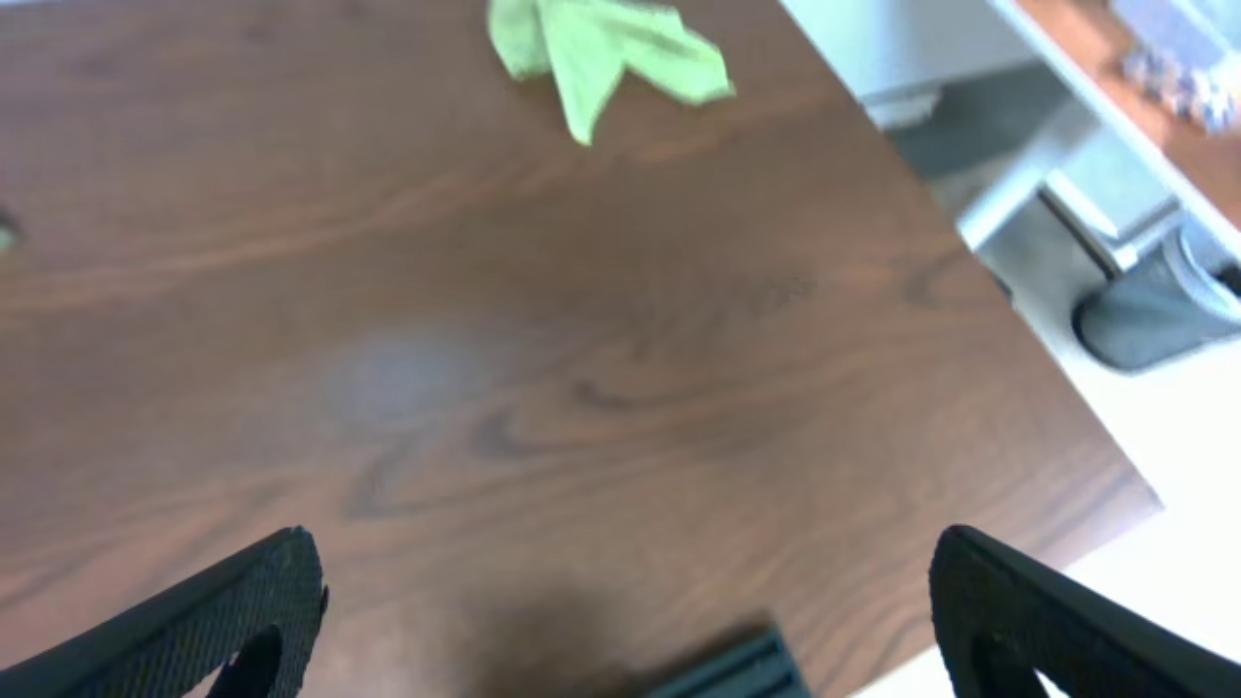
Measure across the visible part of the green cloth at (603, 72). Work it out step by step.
Actual size ~ 21.2 cm
Edges: (510, 72), (726, 72)
Apparent size = 726 - 510 = 216 px
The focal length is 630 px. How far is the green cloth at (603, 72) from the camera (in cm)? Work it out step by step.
Depth = focal length * actual size / apparent size = 630 * 21.2 / 216 = 61.8 cm
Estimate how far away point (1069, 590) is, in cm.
7.3
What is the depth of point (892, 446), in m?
0.488
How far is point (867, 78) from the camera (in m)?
1.270
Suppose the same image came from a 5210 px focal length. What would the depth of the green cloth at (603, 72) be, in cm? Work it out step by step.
Depth = focal length * actual size / apparent size = 5210 * 21.2 / 216 = 511.4 cm
